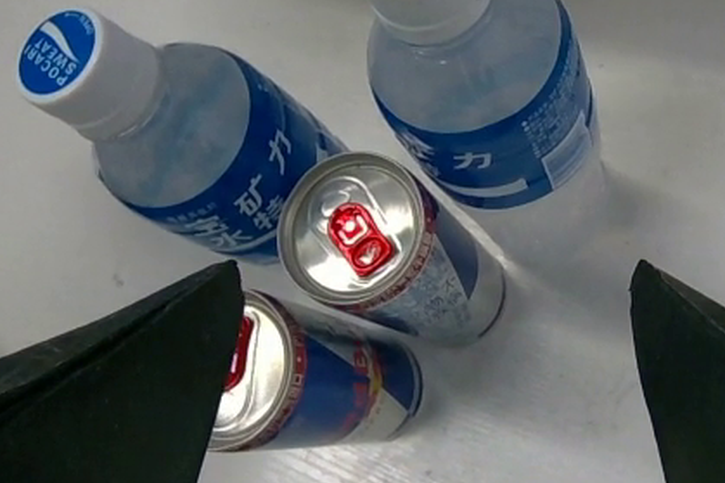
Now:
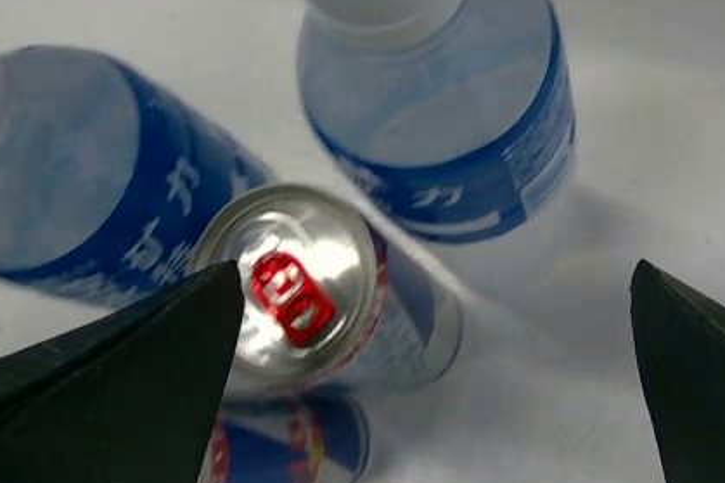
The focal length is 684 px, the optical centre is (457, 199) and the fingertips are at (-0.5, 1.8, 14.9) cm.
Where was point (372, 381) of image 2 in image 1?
[423, 320]
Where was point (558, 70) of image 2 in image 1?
[567, 60]
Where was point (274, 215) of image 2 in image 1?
[348, 178]
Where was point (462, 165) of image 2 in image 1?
[490, 135]
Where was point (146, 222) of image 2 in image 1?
[251, 177]
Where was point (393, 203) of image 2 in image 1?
[439, 167]
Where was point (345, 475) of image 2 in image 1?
[400, 410]
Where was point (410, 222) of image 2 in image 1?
[455, 187]
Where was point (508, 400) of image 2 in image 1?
[543, 359]
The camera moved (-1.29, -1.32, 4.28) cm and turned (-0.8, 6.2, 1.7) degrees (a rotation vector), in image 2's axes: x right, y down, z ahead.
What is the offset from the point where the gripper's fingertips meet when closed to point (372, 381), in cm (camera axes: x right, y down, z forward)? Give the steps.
Same point in image 1: (423, 320)
Lens distortion: small
Without the rotation = (423, 320) rotated by (0.8, -6.2, -1.7) degrees = (352, 314)
Disparity in y = 314 - 381 = -67 px
Pixels from centre = 314 - 199 = 115 px
Depth = (focal length * move down - pixels from centre * move ahead) / disparity = (684 * (-1.32) - 115 * 4.28) / (-67) = (-902.88 - 492.2) / (-67) = -1395.08 / (-67) = 20.8 cm
Right of the camera = (x - centre x) * depth / focal length = (372 - 457) * 20.8 / 684 = -2.6 cm
Down from the camera = (y - centre y) * depth / focal length = (381 - 199) * 20.8 / 684 = 5.5 cm
Offset = (right, down, depth) - fingertips = (-2.6, 5.5, 20.8) - (-0.5, 1.8, 14.9) = (-2.1, 3.7, 5.9) cm
Between the fingers? no
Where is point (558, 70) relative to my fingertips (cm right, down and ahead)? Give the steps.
Same point in image 1: (567, 60)
Lens distortion: small
Without the rotation = (567, 60) rotated by (0.8, -6.2, -1.7) degrees = (488, 50)
Disparity in x = 488 - 558 = -70 px
Pixels from centre = 488 - 457 = 31 px
Depth = (focal length * move right - pixels from centre * move ahead) / disparity = (684 * (-1.29) - 31 * 4.28) / (-70) = (-882.36 - 132.68) / (-70) = -1015.04 / (-70) = 14.5 cm
Right of the camera = (x - centre x) * depth / focal length = (558 - 457) * 14.5 / 684 = 2.1 cm
Down from the camera = (y - centre y) * depth / focal length = (70 - 199) * 14.5 / 684 = -2.7 cm
Offset = (right, down, depth) - fingertips = (2.1, -2.7, 14.5) - (-0.5, 1.8, 14.9) = (2.6, -4.5, -0.4) cm
Between the fingers? no
